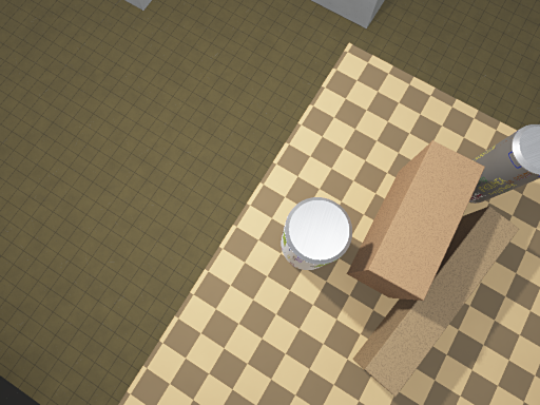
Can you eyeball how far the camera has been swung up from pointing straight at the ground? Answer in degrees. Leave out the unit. 13
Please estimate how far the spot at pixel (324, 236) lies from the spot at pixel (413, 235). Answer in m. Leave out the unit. 0.092
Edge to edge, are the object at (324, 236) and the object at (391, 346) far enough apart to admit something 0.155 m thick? no
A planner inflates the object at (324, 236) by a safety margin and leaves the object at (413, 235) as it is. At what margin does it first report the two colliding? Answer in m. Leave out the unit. 0.028
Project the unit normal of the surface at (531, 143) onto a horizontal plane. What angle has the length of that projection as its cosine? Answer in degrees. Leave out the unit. 90
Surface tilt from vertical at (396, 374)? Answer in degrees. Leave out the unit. 90
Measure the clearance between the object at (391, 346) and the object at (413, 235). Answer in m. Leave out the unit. 0.010
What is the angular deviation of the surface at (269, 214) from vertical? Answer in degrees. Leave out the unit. 90
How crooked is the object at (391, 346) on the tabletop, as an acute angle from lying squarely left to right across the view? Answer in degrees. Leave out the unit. 49
